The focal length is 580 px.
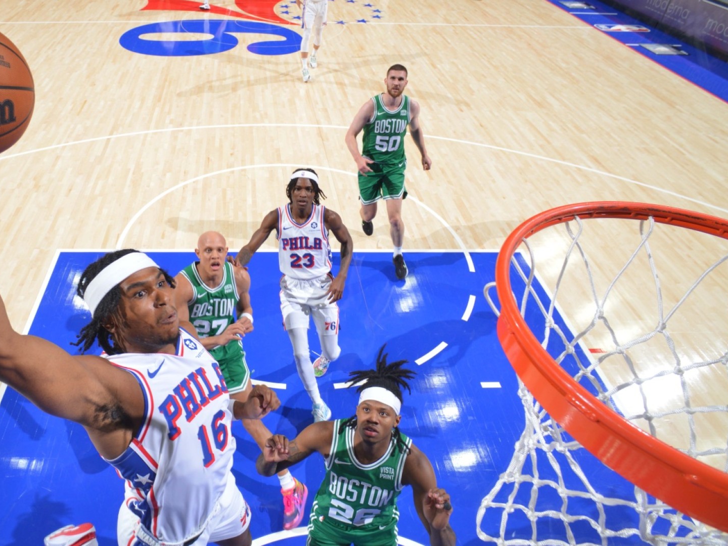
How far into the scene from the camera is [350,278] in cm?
612

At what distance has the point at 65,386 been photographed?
1.70 meters

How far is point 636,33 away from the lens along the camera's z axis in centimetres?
1497

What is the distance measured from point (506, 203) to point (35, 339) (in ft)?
22.2

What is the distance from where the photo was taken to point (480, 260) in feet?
21.6

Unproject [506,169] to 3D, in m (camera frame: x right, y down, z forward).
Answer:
(2.04, -1.49, 8.52)

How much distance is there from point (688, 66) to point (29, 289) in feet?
44.3

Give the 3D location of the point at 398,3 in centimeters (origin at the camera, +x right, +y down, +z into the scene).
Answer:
(92, -737, 1599)

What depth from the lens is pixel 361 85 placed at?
10.8 m

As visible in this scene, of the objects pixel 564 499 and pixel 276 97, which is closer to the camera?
pixel 564 499

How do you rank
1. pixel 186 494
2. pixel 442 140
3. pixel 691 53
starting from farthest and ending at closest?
pixel 691 53 → pixel 442 140 → pixel 186 494

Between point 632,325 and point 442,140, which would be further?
point 442,140

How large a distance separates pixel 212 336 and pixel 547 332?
208 cm

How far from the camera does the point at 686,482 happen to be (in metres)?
2.10

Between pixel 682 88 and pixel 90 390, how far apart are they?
12900mm

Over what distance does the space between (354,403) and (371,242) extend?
248 centimetres

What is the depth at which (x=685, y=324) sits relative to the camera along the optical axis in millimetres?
5949

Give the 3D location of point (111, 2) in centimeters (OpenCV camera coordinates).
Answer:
(-641, -686, 1440)

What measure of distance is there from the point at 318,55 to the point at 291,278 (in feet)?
28.6

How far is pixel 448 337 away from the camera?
5.48m

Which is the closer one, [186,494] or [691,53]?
[186,494]

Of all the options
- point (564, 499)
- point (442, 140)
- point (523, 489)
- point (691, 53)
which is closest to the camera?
point (564, 499)

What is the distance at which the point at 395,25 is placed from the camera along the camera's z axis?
558 inches
